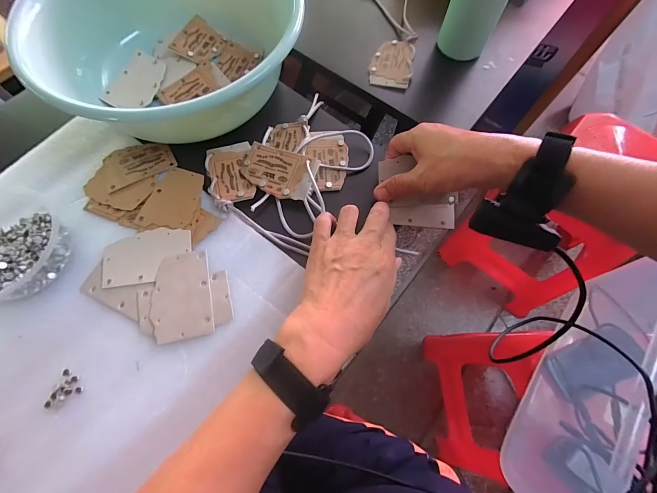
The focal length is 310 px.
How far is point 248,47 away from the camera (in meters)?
0.441

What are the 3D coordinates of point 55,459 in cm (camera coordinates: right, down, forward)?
(-22.7, 17.7, 25.8)

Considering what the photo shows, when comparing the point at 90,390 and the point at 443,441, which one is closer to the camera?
the point at 90,390

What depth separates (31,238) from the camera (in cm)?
30.1

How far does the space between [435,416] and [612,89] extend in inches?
55.35

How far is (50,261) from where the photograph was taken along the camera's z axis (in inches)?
11.78

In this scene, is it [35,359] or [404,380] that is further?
[404,380]

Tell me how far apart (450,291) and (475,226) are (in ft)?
2.809

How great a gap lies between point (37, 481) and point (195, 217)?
254mm

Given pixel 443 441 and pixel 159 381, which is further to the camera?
pixel 443 441

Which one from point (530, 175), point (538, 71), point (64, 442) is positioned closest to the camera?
point (530, 175)

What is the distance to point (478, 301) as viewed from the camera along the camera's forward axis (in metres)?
1.056

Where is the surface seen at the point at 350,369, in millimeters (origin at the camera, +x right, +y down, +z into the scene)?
(70, 393, 989)

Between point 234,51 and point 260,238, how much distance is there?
0.293 meters

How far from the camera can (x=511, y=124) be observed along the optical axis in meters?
1.187

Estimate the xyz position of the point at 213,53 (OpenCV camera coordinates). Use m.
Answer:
(-0.158, -0.266, 0.426)

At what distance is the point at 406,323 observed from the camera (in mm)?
1024

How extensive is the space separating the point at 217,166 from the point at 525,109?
122.2 cm

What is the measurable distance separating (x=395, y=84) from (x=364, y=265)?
293 millimetres

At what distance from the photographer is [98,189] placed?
13.61 inches

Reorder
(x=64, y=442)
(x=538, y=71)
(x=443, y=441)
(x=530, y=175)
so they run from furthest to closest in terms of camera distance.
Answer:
(x=538, y=71)
(x=443, y=441)
(x=64, y=442)
(x=530, y=175)

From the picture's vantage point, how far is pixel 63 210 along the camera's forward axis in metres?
0.332

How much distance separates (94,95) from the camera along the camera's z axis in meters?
0.380
